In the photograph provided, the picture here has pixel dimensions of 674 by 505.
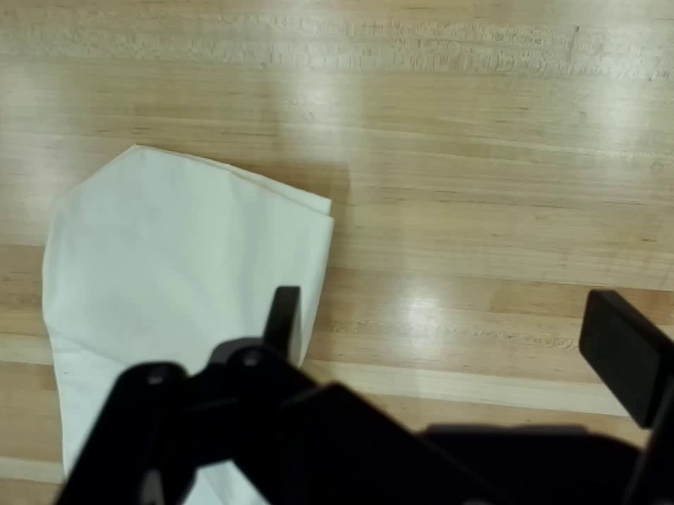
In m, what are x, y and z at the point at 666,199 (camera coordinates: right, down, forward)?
(0.204, -0.033, 0.313)

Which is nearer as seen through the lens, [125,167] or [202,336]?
[125,167]

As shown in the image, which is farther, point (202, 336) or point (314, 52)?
point (202, 336)

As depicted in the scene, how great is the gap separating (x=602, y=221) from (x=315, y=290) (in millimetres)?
192

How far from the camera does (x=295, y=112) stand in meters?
0.317

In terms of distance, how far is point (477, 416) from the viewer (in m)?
0.391

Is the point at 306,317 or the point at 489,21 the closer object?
the point at 489,21

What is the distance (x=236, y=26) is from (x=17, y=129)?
0.533ft

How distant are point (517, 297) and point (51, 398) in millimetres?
376

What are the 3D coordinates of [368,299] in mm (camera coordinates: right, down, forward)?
(22, 33, 362)

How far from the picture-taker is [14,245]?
0.374 meters

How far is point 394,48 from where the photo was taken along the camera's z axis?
297 mm

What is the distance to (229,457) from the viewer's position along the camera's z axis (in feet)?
0.381

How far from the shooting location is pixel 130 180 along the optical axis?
0.345m

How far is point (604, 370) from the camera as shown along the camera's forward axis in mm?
145

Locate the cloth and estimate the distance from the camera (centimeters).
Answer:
[167, 266], 36.8 centimeters

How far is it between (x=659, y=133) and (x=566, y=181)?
0.057 metres

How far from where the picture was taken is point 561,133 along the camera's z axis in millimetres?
305
